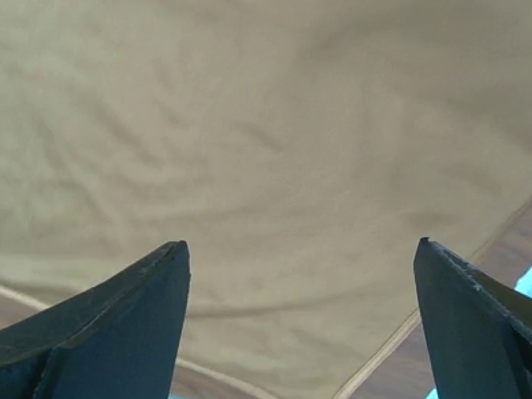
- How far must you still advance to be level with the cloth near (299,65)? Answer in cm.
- approx. 10.7 cm
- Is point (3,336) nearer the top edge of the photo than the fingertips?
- no
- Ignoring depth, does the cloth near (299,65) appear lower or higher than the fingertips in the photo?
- higher
